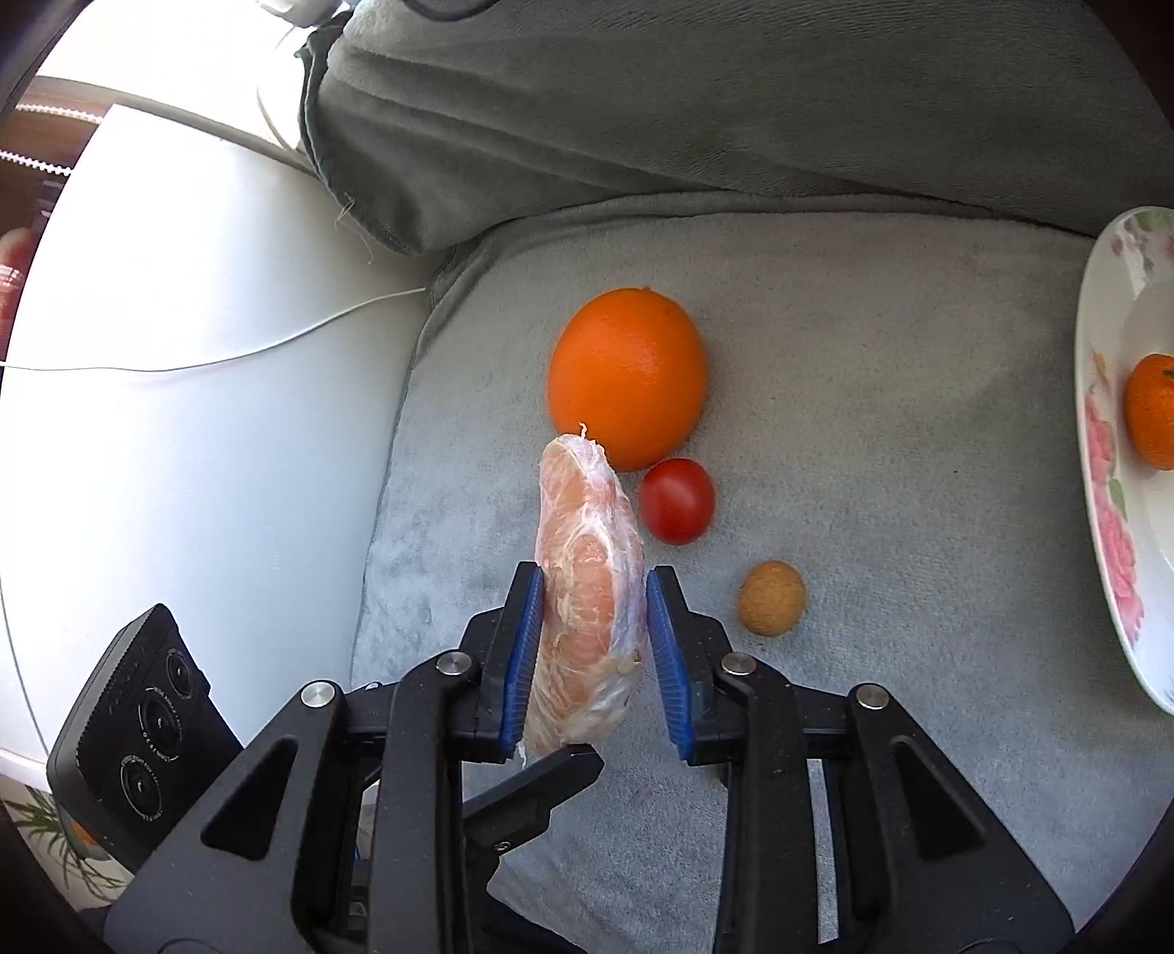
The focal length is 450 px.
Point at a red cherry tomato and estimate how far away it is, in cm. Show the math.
Pixel: (677, 501)
Edges: (676, 458), (676, 545)
Size in pixels = 545 - 458 = 87 px
Physical size ≈ 3.3 cm
Distance = focal length * physical size / size in pixels = 450 * 3.3 / 87 = 17.1 cm
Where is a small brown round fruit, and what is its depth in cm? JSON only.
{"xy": [771, 599], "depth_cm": 13.5}
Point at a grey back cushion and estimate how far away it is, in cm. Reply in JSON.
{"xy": [661, 96], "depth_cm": 13.1}
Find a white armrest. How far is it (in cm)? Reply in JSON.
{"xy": [208, 489], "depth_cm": 25.9}
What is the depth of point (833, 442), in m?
0.149
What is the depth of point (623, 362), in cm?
15.7
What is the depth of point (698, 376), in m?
0.169
